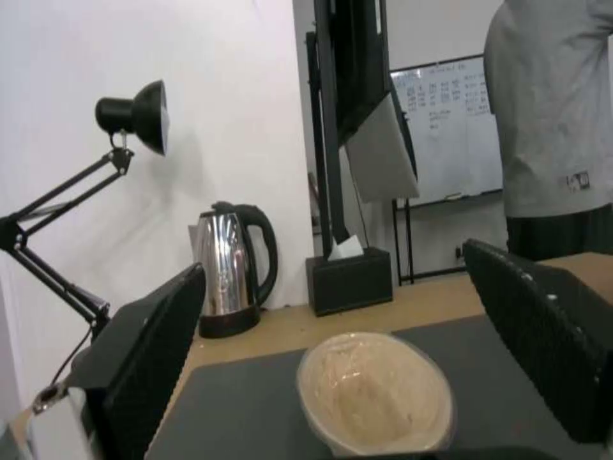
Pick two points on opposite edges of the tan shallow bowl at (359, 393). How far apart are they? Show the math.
True span ≈ 14.9 cm
Endpoints: (300, 398), (449, 388)
Span in the image = √((449 - 300)² + (398 - 388)²) = 149 px
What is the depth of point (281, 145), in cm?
84.3
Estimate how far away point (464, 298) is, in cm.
73.5
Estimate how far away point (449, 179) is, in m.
2.732
